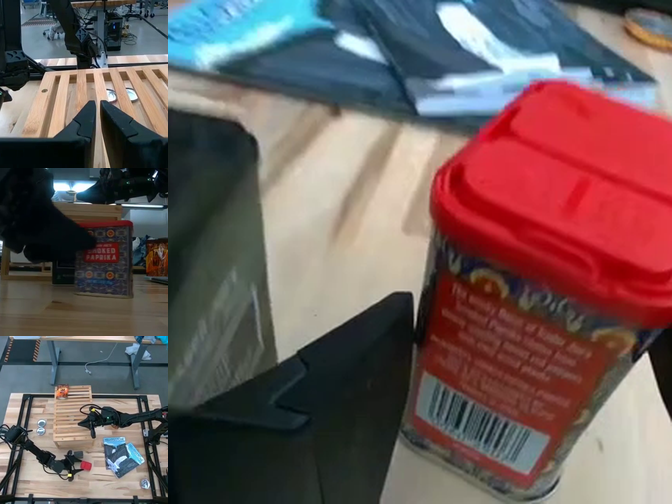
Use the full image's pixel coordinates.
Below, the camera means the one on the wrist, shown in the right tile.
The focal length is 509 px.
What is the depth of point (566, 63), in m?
0.306
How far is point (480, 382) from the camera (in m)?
0.100
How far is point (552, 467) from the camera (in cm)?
11.3
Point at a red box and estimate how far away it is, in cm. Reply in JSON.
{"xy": [558, 276], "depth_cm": 7.4}
